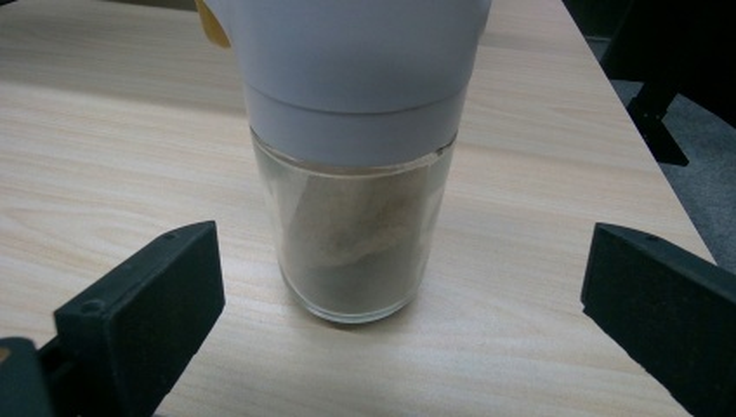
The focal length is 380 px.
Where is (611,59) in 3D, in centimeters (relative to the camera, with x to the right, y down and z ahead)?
(78.0, -47.3, 119.4)

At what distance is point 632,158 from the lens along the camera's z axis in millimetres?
242

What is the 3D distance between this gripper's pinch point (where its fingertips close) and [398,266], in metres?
0.015

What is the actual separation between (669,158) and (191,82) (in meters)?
1.493

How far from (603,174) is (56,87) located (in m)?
0.388

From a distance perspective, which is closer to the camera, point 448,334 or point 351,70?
point 351,70

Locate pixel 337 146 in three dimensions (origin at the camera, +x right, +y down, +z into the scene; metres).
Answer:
(-0.007, -0.014, 0.086)

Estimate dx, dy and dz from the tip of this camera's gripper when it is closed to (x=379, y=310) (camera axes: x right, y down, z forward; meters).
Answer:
(-0.005, 0.030, 0.023)

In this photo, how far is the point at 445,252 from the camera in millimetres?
179

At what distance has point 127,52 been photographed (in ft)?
1.098

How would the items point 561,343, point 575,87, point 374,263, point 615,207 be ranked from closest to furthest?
point 374,263, point 561,343, point 615,207, point 575,87

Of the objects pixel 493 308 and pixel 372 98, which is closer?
pixel 372 98

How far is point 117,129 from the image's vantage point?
0.245m

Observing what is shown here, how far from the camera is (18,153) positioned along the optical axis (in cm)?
22.2

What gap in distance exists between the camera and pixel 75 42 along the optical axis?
0.347m

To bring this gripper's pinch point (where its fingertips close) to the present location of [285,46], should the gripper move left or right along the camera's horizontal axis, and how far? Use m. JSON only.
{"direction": "left", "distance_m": 0.025}

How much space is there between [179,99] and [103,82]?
0.071 m

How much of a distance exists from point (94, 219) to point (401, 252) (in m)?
0.162

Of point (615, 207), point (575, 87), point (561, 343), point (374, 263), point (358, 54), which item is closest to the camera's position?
point (358, 54)

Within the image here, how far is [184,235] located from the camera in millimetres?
80

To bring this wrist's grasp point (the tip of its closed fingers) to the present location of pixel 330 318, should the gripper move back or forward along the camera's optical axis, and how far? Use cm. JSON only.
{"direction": "forward", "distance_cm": 2.6}

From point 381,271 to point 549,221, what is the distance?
119mm

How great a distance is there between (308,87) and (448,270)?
4.68 inches

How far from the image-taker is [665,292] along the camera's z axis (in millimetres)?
71

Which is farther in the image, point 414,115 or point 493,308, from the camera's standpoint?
point 493,308

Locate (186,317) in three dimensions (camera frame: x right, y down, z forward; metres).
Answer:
(-0.036, 0.022, 0.074)

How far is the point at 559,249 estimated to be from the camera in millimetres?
183
